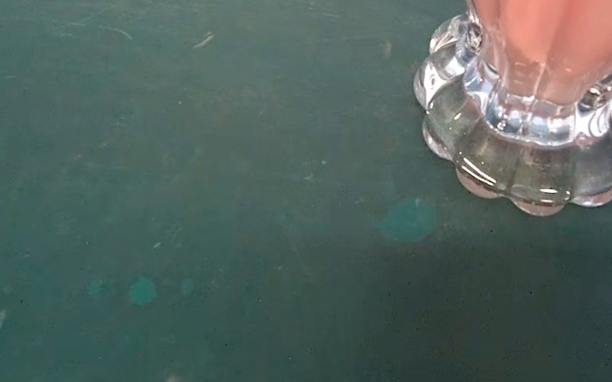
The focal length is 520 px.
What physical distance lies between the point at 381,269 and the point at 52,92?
5.78 inches

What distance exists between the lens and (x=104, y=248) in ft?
0.65

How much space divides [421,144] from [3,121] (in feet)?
0.52

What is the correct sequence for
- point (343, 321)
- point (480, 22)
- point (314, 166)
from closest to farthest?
point (480, 22)
point (343, 321)
point (314, 166)

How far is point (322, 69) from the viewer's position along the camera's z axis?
0.721 ft

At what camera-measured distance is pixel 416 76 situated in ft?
0.68

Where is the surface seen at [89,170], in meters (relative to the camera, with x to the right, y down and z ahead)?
(-0.074, -0.008, 0.212)

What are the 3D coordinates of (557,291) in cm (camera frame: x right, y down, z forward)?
(8.4, 3.2, 16.5)

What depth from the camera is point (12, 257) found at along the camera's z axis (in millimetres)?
200

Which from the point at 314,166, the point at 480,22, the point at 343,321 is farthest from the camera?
the point at 314,166

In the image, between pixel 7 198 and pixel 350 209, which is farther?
pixel 7 198

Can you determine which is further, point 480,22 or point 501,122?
point 501,122

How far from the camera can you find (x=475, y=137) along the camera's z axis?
0.599 feet

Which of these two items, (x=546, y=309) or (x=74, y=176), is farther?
(x=74, y=176)

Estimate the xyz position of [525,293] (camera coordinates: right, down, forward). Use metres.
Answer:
(0.074, 0.032, 0.166)

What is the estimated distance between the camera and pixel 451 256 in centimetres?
17.6

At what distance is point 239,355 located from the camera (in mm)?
174

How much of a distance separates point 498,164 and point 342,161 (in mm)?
58

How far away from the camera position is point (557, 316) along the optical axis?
0.16 m

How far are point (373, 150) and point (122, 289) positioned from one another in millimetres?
93

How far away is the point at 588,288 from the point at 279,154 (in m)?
0.12

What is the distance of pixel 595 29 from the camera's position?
11.6 centimetres

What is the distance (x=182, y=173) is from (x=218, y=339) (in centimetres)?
6.0
